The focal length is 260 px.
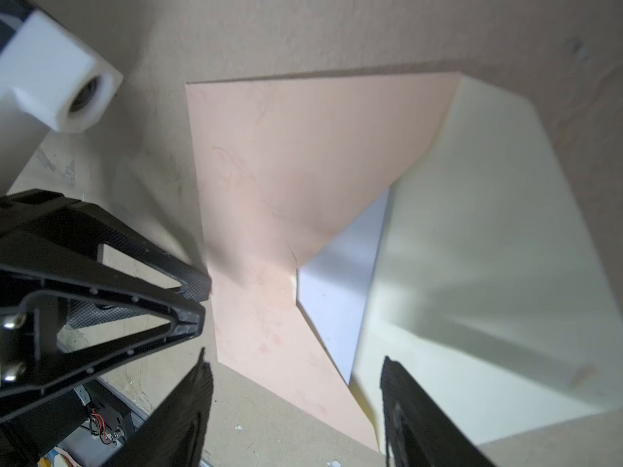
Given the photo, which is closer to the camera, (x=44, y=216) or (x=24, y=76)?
(x=24, y=76)

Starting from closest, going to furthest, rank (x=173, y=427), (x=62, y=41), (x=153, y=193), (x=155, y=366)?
(x=173, y=427) → (x=62, y=41) → (x=153, y=193) → (x=155, y=366)

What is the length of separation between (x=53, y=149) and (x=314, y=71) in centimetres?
22.0

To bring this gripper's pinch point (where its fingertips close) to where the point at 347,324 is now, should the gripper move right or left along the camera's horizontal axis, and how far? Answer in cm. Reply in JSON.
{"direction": "right", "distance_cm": 2.3}

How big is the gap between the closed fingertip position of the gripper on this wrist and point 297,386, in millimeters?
68

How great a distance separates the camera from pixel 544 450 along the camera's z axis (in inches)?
4.10

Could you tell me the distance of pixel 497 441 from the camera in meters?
0.11

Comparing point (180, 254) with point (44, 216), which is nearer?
point (44, 216)

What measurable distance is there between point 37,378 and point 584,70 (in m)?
0.20

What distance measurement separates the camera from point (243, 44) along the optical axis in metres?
0.10

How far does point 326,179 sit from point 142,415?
35.2cm

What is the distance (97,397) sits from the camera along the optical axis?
0.32 metres

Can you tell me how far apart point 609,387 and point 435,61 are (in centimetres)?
10.9

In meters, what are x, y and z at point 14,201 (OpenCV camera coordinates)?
(-0.141, -0.014, 0.117)

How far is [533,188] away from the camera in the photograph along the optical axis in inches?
3.13

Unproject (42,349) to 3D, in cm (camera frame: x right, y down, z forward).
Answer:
(-10.6, 4.3, 9.8)

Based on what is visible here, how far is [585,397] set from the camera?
0.09 meters

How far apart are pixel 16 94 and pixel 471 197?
0.16 meters

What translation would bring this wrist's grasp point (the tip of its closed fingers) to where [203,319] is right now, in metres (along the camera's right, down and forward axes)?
(-0.047, -0.010, 0.031)

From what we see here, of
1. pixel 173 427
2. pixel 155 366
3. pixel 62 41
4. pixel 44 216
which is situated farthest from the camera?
pixel 155 366

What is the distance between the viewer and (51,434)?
11.68 inches

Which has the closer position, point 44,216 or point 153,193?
point 44,216

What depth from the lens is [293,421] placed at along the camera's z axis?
16.8 cm

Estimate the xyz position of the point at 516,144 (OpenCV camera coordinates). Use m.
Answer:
(0.058, -0.024, 0.078)

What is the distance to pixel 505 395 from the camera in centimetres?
10.3

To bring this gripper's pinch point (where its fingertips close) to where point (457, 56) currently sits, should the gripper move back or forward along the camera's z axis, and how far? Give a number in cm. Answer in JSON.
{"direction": "back", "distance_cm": 1.8}

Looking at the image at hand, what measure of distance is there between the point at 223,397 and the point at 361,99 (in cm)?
20.9
